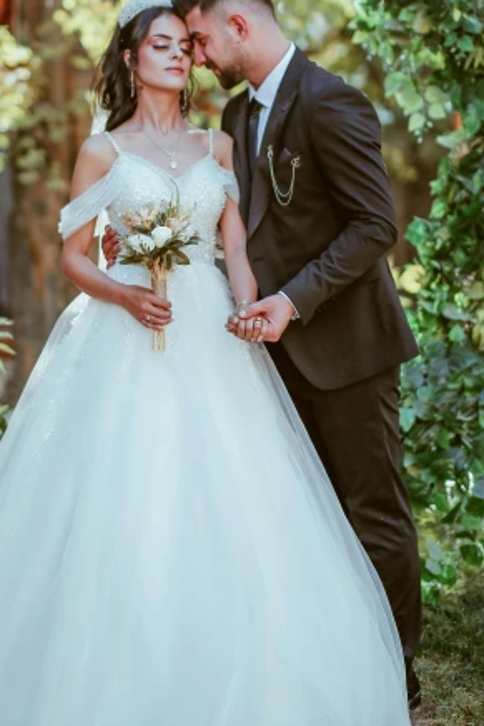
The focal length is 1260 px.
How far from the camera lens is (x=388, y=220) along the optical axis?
3.73 m

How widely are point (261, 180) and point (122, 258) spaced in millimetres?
522

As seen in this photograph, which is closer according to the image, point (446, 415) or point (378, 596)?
point (378, 596)

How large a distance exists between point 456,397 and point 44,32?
5.09 m

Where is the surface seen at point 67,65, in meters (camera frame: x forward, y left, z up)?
(8.82, 1.25, 2.12)

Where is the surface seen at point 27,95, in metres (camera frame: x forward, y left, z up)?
(8.81, 1.53, 1.91)

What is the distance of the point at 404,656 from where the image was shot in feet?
12.9

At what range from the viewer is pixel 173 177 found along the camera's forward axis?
3907mm

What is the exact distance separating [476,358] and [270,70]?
1.47 metres

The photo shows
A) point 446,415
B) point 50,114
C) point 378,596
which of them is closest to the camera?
point 378,596

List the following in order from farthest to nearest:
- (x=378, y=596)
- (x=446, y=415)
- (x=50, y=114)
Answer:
(x=50, y=114) > (x=446, y=415) > (x=378, y=596)

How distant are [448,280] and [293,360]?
52.6 inches

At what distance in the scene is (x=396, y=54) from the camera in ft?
17.0

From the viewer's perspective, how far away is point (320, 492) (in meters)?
3.76

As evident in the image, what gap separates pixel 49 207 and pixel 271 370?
5211 mm

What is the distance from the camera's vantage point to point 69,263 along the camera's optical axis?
386cm

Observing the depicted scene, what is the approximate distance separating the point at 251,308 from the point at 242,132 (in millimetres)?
728

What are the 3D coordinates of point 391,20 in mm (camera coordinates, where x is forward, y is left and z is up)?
(4772, -574, 1308)

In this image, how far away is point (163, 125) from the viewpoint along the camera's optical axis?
405 cm

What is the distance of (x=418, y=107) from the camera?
4.93 meters

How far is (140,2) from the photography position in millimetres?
4016

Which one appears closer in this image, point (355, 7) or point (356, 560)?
point (356, 560)

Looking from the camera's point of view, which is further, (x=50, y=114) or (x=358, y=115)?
(x=50, y=114)
